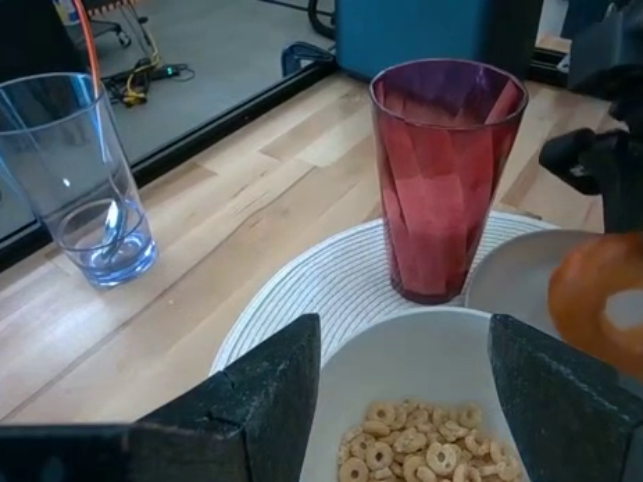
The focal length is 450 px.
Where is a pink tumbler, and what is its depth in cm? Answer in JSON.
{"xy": [449, 102], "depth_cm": 29.8}
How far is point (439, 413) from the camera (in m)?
0.266
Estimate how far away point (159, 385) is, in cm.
30.5
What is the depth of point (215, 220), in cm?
42.8
